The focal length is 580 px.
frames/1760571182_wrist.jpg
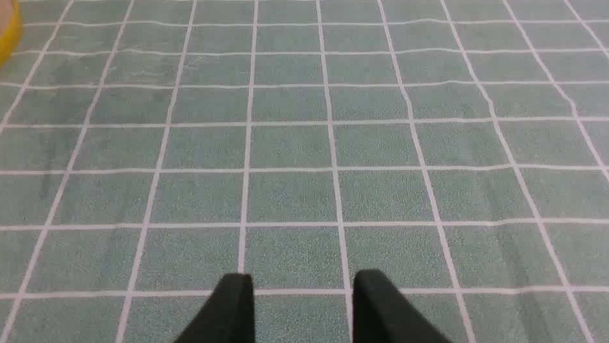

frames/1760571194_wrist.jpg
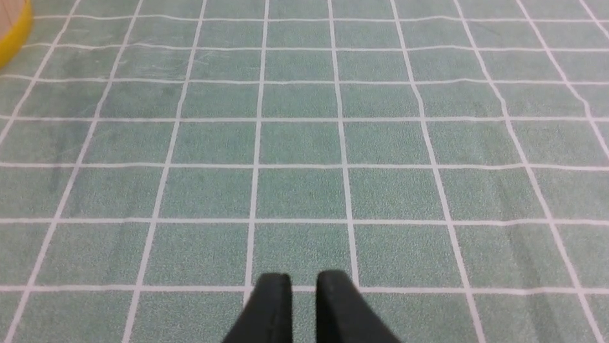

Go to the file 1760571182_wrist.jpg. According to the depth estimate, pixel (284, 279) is 27 centimeters from the camera.
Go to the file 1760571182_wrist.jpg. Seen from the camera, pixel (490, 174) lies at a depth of 33 centimeters.
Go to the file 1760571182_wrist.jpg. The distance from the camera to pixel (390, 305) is 10 centimeters.
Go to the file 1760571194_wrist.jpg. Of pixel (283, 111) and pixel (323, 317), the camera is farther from pixel (283, 111).
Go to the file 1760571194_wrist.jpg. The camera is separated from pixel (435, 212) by 30 centimeters.
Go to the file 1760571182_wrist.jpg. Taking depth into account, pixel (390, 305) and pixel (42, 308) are 21 centimeters apart.
